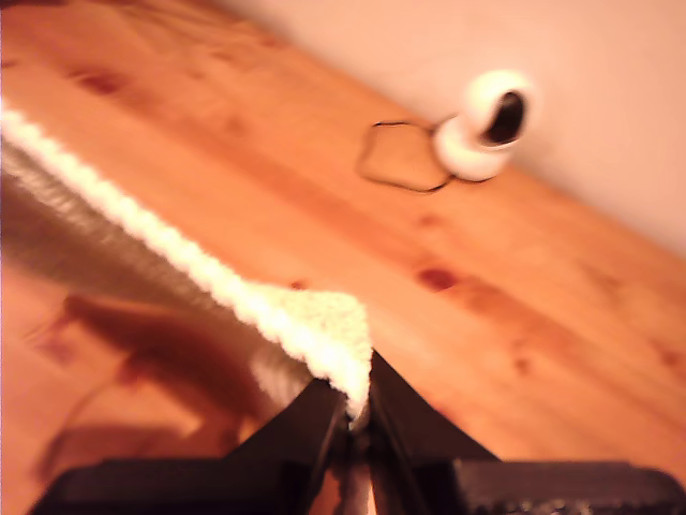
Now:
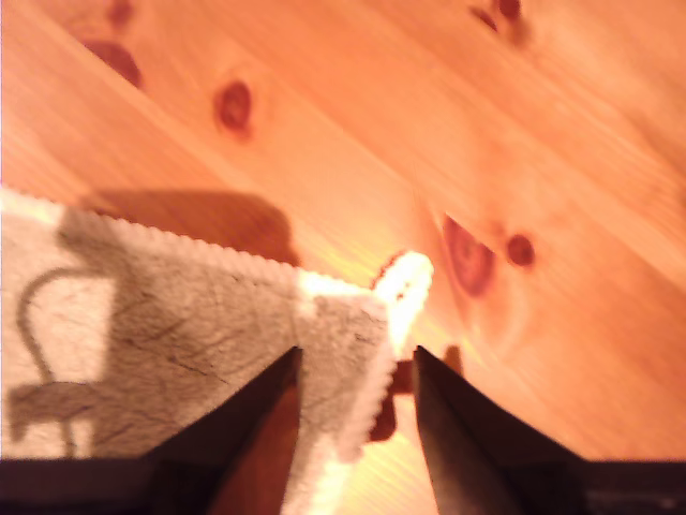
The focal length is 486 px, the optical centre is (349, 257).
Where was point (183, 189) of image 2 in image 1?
[85, 427]
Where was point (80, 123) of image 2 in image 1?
[20, 395]
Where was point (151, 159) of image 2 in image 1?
[64, 411]
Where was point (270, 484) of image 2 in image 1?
on the gripper
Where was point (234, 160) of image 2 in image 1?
[119, 403]
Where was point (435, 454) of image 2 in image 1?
on the gripper
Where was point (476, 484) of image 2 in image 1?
on the gripper
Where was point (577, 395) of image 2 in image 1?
out of view
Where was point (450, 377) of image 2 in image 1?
on the gripper
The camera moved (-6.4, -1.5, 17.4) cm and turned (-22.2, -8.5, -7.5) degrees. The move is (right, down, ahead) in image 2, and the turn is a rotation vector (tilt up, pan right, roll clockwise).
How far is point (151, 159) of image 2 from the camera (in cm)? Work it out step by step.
Match in image 1: (64, 411)
Lens distortion: small
Corrected for the turn = (64, 411) rotated by (22.2, 8.5, 7.5) degrees = (157, 184)
Shift in y = 184 - 159 = 25 px
Pixels from centre = 184 - 257 = -73 px
Depth = (focal length * move down - pixels from centre * move ahead) / shift = (486 * (-1.5) - (-73) * 17.4) / 25 = (-729 - (-1270.2)) / 25 = 541.2 / 25 = 21.6 cm
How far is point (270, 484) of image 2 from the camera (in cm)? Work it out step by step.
Match in image 1: it moves with the camera, so can't triangulate
Estimated depth: about 9.9 cm
